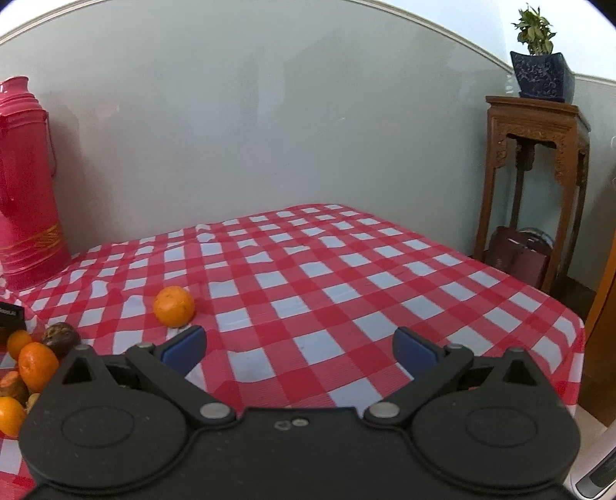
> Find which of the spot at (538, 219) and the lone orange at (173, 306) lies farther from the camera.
The spot at (538, 219)
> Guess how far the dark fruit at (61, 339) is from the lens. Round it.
18 cm
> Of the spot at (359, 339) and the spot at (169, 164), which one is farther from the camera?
The spot at (169, 164)
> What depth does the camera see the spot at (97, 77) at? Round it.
35 cm
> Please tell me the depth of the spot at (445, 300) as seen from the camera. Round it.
26 cm
